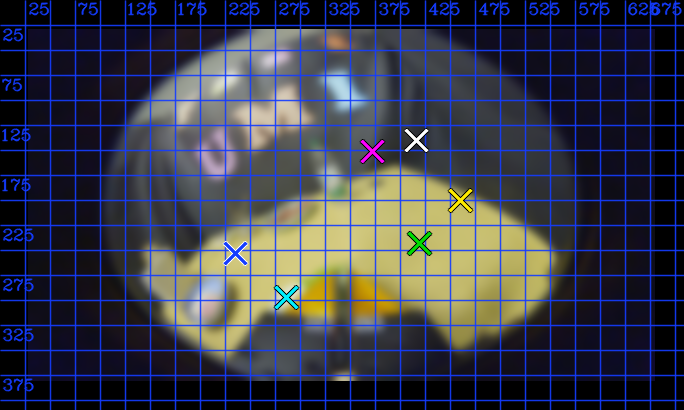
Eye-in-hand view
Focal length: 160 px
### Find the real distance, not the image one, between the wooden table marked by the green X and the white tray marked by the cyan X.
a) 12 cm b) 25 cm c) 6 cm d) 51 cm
b

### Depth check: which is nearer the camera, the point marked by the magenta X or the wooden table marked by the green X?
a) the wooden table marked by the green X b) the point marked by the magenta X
a

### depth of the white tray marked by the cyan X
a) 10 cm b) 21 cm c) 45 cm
b

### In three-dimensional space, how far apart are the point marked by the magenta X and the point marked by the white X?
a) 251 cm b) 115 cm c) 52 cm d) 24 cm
d

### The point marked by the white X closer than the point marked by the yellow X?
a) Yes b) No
b

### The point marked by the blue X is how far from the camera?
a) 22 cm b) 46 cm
b

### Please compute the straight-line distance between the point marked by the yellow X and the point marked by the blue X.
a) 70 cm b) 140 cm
a

